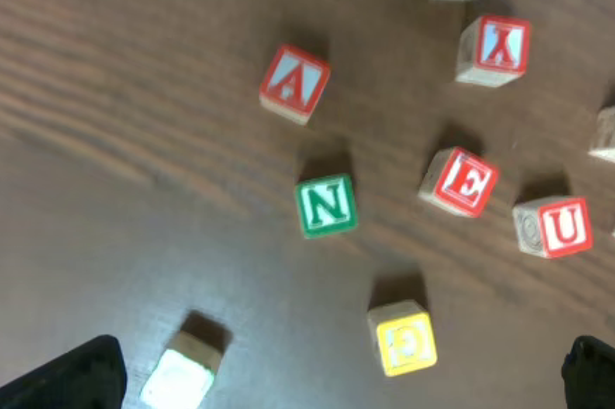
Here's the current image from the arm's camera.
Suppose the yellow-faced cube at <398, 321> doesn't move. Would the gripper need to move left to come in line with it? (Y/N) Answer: N
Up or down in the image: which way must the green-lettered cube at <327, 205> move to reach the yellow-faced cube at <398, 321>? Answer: down
